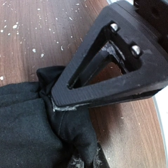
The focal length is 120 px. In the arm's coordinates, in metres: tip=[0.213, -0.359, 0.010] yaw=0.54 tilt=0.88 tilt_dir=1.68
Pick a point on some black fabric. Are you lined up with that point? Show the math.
Black fabric: pixel (8, 122)
Where the gripper would land if lowered straight down: (84, 147)
Gap right in the picture ≈ -0.066 m
Gap up in the picture ≈ 0.018 m
Picture right, in the arm's axes = (cos(yaw), sin(yaw)) = (cos(0.54), sin(0.54)) = (0.858, 0.514)
Picture up, in the arm's axes = (-sin(yaw), cos(yaw)) = (-0.514, 0.858)
Move = gap right · picture right + gap up · picture up = -0.066 · (0.858, 0.514) + 0.018 · (-0.514, 0.858) = (-0.066, -0.018) m
Target = tip + move = (0.213, -0.359) + (-0.066, -0.018) = (0.147, -0.377) m
Length of the move = √((-0.066)² + (-0.018)²) = 0.068 m
Lined up (within 0.02 m)? 0.068 ≥ 0.02, so no
